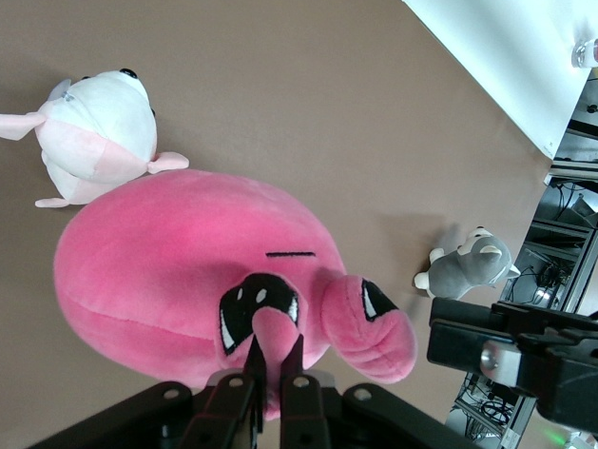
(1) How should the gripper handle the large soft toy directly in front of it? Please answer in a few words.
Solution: Grasp gently and lift slowly.
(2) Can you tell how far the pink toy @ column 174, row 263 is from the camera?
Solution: 18.7 cm
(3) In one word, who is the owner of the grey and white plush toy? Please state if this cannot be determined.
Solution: Unknown
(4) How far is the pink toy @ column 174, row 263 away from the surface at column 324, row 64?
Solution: 52.4 cm
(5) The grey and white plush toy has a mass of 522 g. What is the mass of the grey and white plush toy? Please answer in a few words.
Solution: 522 g
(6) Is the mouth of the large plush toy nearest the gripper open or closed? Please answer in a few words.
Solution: It is open.
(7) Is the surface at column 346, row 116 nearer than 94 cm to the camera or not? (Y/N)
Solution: Y
